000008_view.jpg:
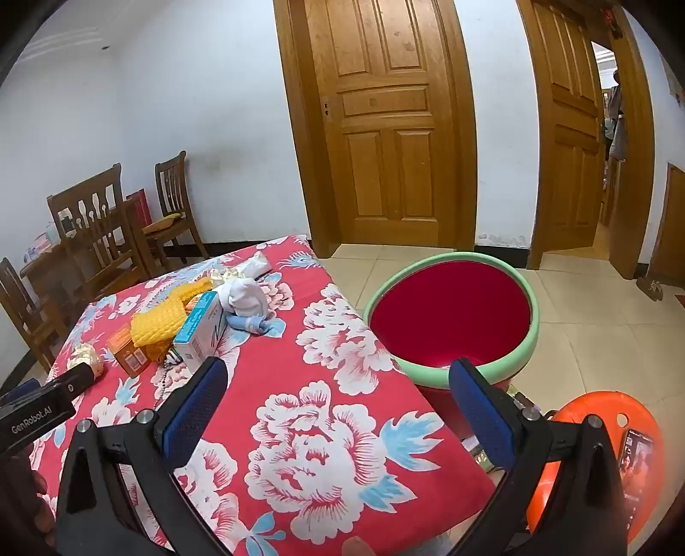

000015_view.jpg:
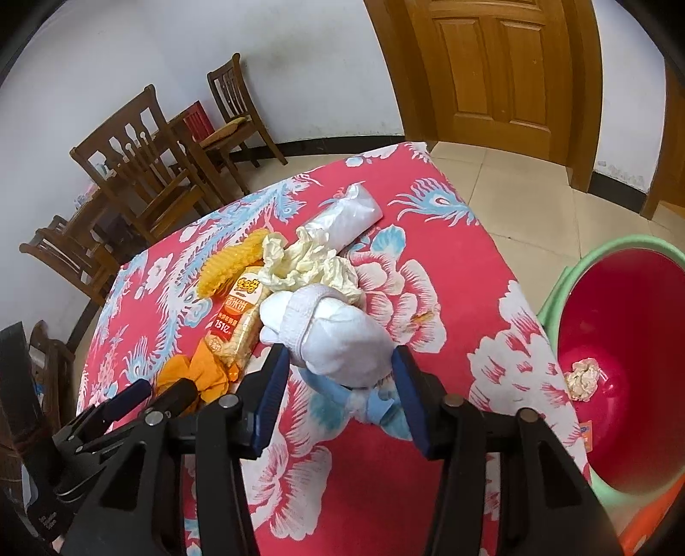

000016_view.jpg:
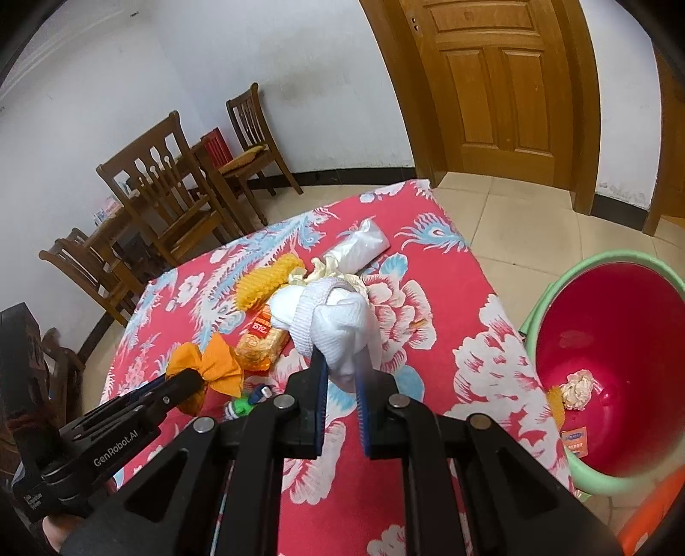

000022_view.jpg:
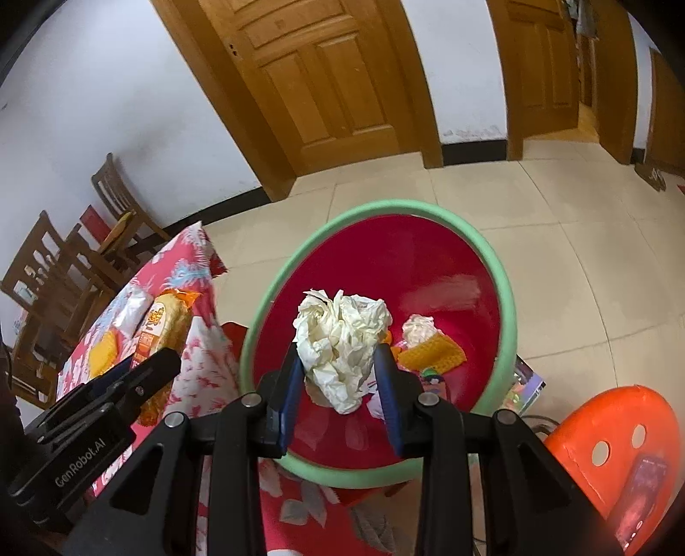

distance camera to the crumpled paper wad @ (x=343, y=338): 11.3 centimeters.
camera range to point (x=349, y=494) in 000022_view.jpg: 19.9 centimeters.
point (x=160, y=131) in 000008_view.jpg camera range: 150.3 centimeters.
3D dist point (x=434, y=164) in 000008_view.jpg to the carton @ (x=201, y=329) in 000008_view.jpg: 150.6 centimeters.
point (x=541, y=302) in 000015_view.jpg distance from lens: 63.5 centimeters.
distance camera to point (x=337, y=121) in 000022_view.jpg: 123.6 centimeters.
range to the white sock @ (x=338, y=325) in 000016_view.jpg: 11.2 centimeters.
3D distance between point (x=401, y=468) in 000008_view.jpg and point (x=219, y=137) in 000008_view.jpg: 191.0 centimeters.
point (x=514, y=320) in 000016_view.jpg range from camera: 70.4 centimeters.
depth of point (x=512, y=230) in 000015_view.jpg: 81.5 centimeters.
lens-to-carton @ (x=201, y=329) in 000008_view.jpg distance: 24.6 centimeters.
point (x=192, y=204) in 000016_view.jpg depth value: 102.0 centimeters.
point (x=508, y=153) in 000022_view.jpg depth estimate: 99.0 centimeters.
